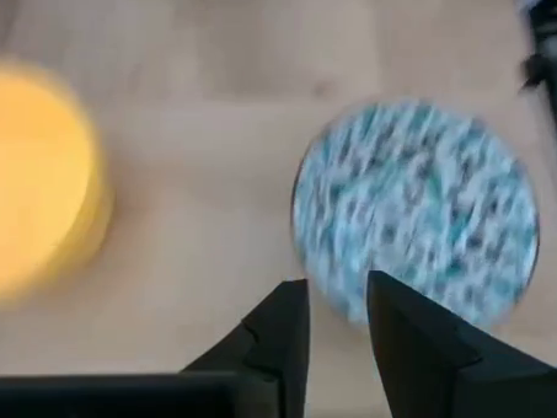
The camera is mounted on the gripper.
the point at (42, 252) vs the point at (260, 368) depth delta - 13.6 cm
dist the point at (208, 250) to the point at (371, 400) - 13.0 cm
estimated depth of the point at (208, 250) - 25.1 cm
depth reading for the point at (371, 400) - 22.0 cm
